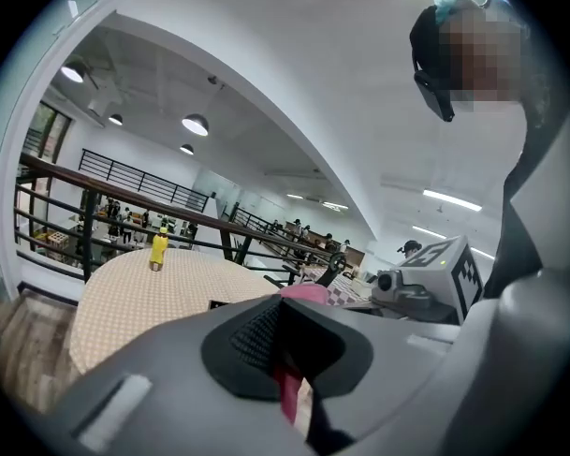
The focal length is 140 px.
Prompt: Compared with pixel x=343, y=258, is pixel x=349, y=288 farther from the camera? (yes/no)
Response: Yes.

Prompt: Pixel x=204, y=124 further away than pixel x=349, y=236? (yes/no)
Response: No.

Prompt: Give me the range from the camera to pixel x=295, y=119. Answer in m.
Response: 1.37 m.

